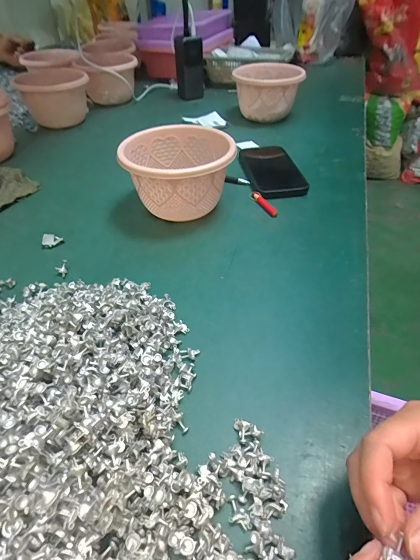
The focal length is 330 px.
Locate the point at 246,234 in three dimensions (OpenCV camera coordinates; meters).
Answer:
(0.048, -0.059, 0.428)

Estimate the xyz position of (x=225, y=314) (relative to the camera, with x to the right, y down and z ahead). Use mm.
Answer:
(16, 35, 331)

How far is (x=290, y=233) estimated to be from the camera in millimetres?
429

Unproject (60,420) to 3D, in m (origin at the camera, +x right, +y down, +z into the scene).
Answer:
(-0.089, 0.083, 0.194)

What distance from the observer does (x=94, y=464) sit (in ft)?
0.630

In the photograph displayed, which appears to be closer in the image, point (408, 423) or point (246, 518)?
point (408, 423)

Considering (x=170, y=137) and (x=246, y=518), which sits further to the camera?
(x=170, y=137)

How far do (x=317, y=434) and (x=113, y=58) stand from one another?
0.931 metres

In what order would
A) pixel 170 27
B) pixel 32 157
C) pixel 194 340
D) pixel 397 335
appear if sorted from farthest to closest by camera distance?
1. pixel 397 335
2. pixel 170 27
3. pixel 32 157
4. pixel 194 340

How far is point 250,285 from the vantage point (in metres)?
0.364

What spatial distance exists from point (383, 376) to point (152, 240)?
97.0cm

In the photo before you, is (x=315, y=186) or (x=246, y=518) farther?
(x=315, y=186)

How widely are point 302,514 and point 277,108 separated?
2.252 ft

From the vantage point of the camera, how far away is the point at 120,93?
77.1 centimetres

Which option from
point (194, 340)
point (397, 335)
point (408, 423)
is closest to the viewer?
point (408, 423)

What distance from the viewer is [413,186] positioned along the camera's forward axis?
2042mm

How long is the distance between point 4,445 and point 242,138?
652 mm

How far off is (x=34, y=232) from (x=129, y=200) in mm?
133

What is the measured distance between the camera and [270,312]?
334 mm

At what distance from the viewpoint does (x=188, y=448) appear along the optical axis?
0.239 metres

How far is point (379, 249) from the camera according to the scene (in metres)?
1.480

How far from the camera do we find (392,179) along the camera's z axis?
6.851 feet

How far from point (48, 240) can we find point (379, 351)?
1.066 metres
